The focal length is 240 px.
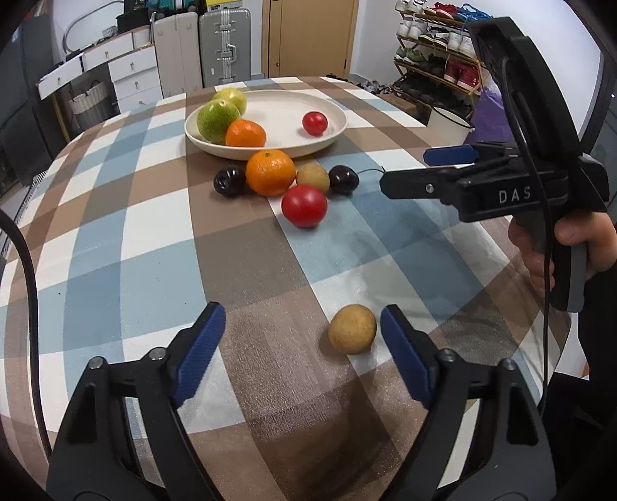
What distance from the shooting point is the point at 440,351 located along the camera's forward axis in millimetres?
70

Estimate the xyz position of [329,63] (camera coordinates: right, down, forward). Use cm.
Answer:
(26.8, -175.6, 184.1)

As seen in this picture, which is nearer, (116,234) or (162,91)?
(116,234)

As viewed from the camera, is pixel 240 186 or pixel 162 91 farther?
pixel 162 91

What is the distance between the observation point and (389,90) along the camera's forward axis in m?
1.497

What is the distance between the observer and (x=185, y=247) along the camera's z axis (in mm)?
158

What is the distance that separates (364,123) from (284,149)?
18.6 cm

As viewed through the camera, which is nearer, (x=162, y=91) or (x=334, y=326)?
(x=334, y=326)

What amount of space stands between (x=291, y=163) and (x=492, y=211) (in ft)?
0.483

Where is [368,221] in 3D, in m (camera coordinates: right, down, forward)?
(0.054, -0.017, 0.187)

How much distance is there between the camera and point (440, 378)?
0.061 meters

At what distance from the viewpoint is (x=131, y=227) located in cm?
16.6

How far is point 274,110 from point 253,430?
365 millimetres

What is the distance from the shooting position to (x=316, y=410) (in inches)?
3.98

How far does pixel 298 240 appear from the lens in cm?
17.0

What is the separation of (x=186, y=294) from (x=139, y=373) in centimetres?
8.6

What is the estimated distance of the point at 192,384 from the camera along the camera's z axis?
66 mm

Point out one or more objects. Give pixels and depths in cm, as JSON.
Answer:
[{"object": "tan fruit", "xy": [352, 328], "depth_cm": 11.0}]
